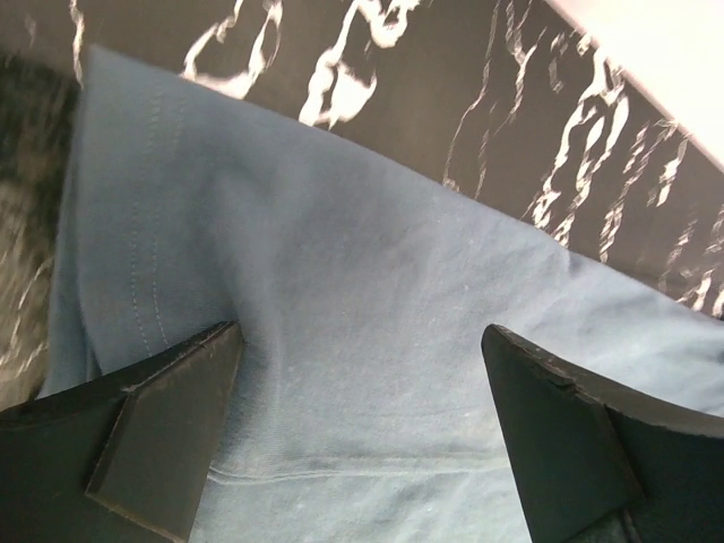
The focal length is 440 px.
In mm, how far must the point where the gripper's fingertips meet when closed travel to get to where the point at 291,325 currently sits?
26

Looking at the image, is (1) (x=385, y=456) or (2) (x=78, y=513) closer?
(2) (x=78, y=513)

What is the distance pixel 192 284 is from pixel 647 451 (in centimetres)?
12.5

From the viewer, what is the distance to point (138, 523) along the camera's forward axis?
8.7 centimetres

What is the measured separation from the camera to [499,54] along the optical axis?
0.595 feet

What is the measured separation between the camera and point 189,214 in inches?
5.30

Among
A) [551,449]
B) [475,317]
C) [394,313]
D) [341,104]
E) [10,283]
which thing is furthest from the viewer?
[475,317]

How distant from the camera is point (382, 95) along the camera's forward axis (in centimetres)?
16.1

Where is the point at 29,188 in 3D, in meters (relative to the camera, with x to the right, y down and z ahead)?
(-0.090, -0.024, 0.117)

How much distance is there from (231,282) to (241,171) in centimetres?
3.6

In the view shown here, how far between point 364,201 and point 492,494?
186 mm

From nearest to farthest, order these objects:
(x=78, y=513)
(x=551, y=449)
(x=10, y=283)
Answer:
1. (x=78, y=513)
2. (x=551, y=449)
3. (x=10, y=283)

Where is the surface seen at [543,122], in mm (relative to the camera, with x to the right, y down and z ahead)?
(83, -71, 202)

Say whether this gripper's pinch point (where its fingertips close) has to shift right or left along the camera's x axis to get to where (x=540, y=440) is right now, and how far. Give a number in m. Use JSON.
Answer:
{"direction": "right", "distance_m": 0.043}

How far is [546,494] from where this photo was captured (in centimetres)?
9.7

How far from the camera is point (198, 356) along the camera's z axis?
0.379 feet

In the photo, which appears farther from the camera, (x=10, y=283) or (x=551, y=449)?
(x=10, y=283)

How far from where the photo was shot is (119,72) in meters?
0.120

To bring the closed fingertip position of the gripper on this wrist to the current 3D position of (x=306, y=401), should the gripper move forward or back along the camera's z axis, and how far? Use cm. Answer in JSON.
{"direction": "forward", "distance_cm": 1.9}

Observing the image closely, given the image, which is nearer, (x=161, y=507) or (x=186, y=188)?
(x=161, y=507)

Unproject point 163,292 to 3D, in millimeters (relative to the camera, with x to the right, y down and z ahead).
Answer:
(-62, 5, 137)

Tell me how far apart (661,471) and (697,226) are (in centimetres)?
30.1

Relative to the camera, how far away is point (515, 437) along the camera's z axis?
0.387 ft

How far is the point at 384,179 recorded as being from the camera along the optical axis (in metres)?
0.162

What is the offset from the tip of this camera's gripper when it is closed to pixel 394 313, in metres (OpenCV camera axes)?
(0.014, -0.004, 0.030)

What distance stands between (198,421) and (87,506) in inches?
1.75

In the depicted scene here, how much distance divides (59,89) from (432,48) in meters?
0.124
